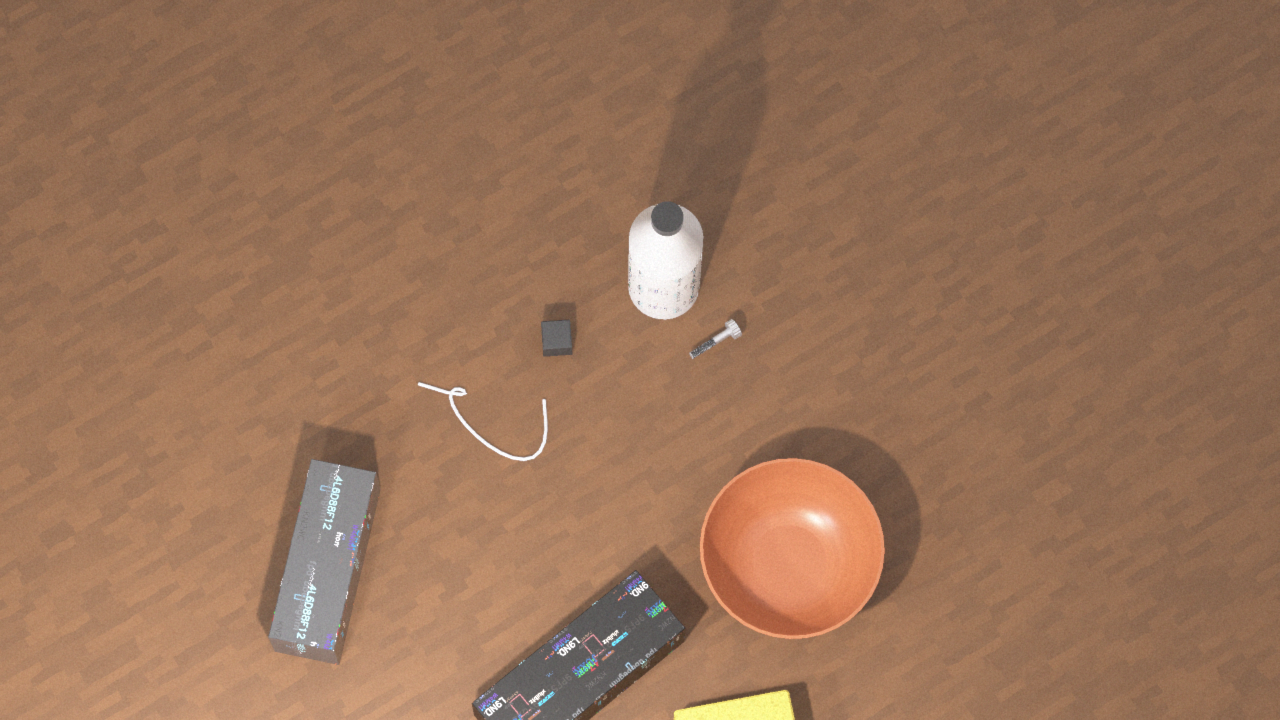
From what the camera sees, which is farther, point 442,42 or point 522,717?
point 442,42

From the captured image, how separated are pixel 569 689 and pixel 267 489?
36.5cm

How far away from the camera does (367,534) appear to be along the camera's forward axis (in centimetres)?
343.7

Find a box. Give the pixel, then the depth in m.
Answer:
(588, 659), 3.360 m

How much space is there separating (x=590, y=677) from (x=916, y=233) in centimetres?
56.2

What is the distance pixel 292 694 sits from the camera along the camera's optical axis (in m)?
3.417

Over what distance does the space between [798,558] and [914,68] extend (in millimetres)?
516

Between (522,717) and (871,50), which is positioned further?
(871,50)

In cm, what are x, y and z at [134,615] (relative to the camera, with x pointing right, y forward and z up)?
(-48.3, 343.6, -24.4)

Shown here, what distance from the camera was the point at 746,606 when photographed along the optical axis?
3.423 m

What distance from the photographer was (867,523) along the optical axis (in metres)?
3.423

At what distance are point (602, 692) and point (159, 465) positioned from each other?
0.493 metres

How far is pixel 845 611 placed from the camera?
3.405 m

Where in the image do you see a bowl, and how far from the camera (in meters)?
[792, 548], 3.455 meters

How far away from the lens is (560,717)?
3.345 meters

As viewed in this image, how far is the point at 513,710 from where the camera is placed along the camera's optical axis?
3.346 meters

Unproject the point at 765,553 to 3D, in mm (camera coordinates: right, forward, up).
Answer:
(120, 3454, -186)

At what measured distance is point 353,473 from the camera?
340.2 cm
